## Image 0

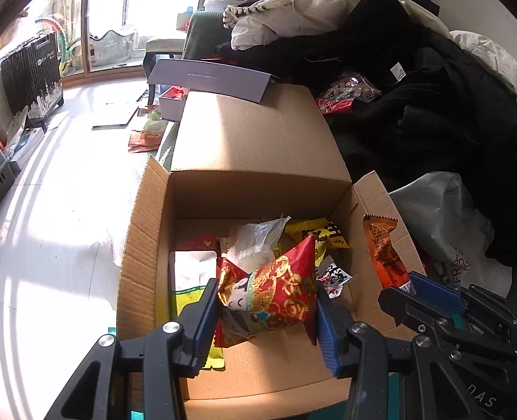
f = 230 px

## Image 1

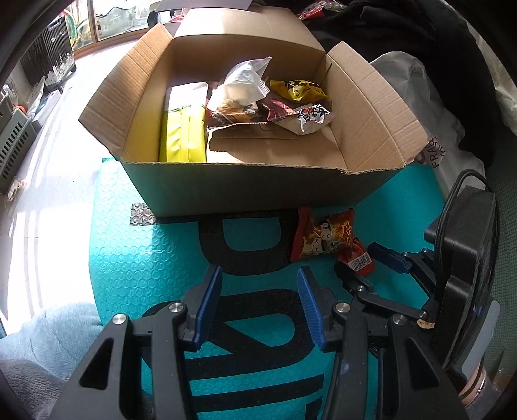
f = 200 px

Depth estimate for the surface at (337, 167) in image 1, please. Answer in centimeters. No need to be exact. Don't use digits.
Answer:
twenty-three centimetres
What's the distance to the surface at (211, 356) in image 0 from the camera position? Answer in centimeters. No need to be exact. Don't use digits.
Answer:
nineteen centimetres
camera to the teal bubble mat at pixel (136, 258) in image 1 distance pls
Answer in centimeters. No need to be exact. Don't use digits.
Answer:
fifteen centimetres
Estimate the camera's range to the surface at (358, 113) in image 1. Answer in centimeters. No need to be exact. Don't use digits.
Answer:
twenty centimetres
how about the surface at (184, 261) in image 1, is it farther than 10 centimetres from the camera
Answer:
yes
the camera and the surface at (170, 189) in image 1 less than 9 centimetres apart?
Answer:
no
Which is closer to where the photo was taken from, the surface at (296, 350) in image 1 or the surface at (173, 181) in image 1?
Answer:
the surface at (173, 181) in image 1
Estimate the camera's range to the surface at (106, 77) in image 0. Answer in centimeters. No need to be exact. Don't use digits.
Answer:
one hundred thirty centimetres
